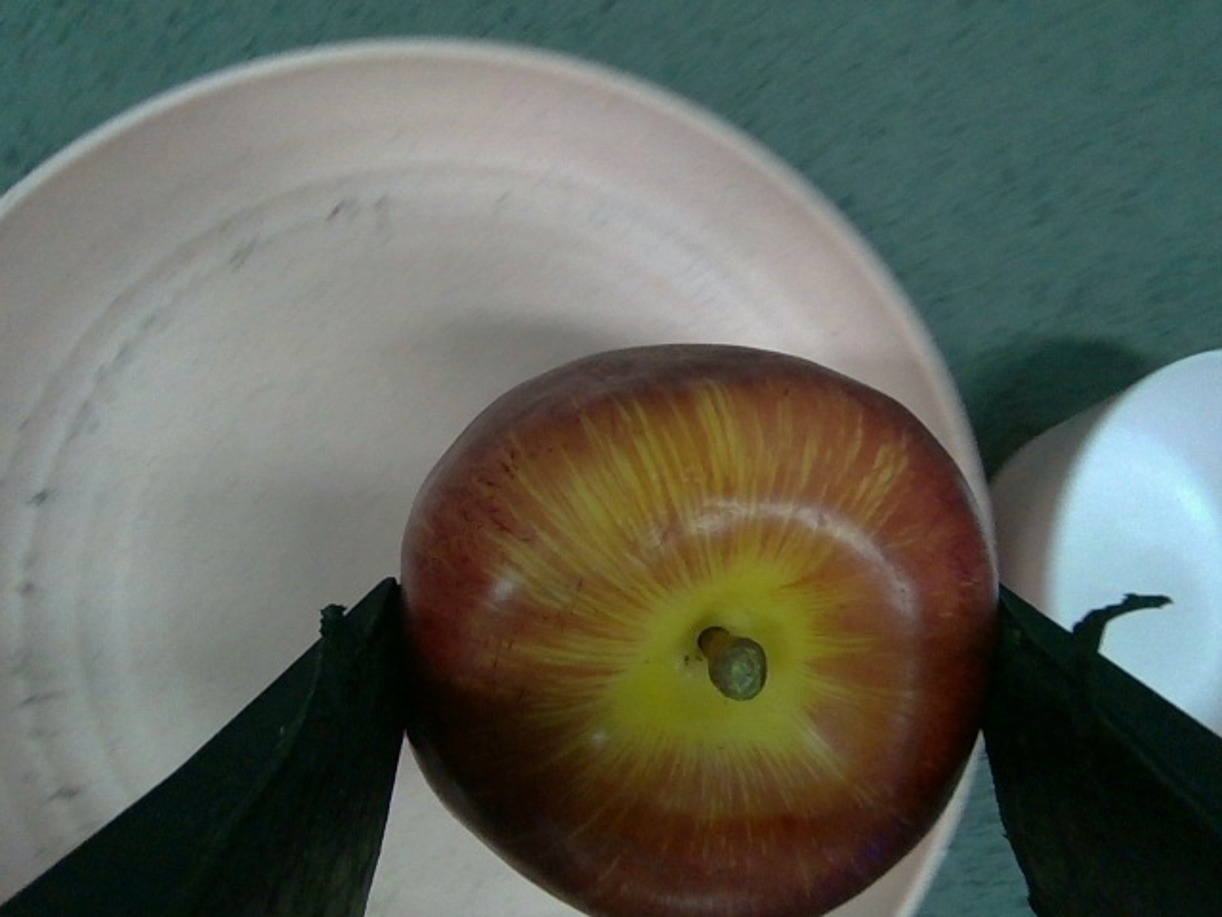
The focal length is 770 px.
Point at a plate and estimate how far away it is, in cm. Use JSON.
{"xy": [281, 276], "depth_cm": 16.3}
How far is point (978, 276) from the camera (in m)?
0.218
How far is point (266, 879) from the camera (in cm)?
6.3
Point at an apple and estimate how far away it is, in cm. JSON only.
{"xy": [701, 581], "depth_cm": 8.2}
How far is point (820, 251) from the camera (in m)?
0.175
